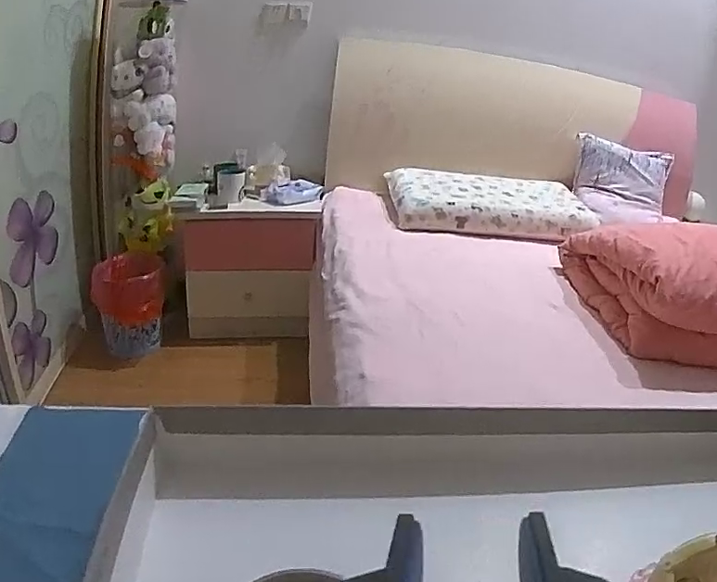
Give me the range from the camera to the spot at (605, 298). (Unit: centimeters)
About 125.3 centimeters.
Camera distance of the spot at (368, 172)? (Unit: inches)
About 80.8 inches.
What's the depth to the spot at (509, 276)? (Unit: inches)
About 56.2 inches.
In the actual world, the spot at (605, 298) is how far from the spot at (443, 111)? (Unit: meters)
About 1.043 meters.
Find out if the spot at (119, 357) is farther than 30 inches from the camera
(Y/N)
Y.
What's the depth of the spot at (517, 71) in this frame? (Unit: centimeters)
About 197.0 centimeters.
